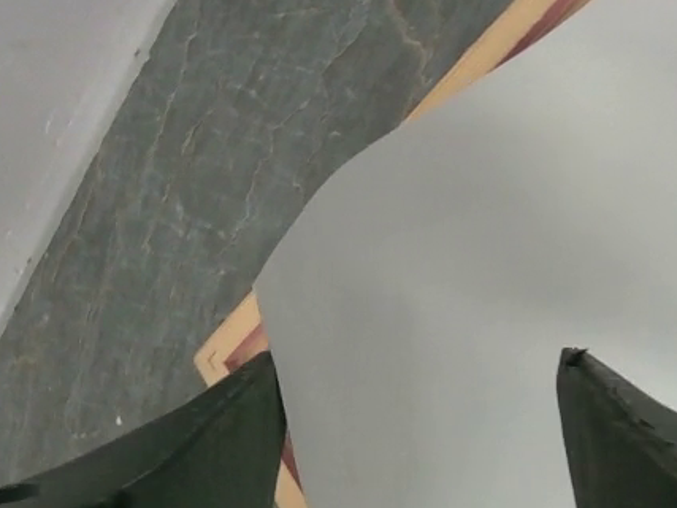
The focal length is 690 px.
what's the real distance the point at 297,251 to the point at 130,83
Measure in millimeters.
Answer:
around 176 millimeters
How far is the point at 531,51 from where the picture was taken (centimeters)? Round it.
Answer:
around 28 centimeters
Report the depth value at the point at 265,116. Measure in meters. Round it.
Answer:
around 0.37 meters
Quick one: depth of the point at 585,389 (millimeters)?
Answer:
around 120 millimeters
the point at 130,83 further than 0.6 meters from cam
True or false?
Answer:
false
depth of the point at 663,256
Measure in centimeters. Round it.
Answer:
around 24 centimeters
